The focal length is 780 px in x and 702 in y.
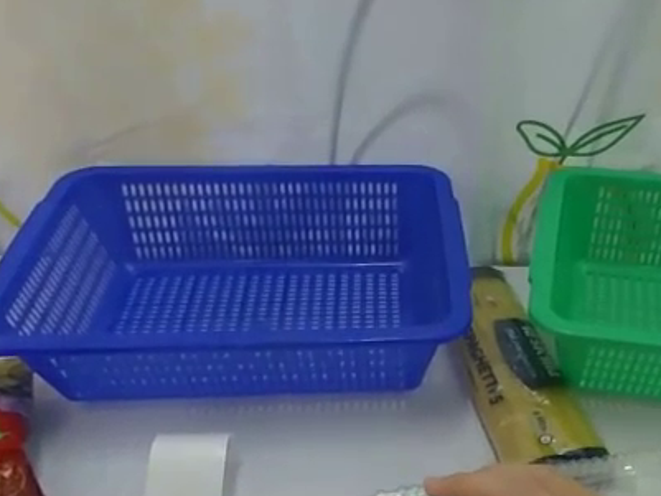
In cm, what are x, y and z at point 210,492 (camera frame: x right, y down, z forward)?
(-7.4, 17.1, 49.3)

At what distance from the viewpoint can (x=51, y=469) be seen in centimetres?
57.7

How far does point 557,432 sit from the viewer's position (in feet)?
1.699

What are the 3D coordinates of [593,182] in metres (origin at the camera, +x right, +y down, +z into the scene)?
(0.236, -0.067, 0.679)

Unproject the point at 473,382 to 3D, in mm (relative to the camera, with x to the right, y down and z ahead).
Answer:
(111, 117, 589)

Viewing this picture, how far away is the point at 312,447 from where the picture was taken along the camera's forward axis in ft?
1.867

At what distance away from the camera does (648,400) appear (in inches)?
22.54

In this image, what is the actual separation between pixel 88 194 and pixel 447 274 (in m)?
0.332

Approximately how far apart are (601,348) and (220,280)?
0.368 metres

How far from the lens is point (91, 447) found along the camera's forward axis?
1.939ft

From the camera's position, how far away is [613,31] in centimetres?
62.6

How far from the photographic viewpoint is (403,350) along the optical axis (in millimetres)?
585

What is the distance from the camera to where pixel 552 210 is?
2.047ft

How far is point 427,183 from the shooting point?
0.697 metres
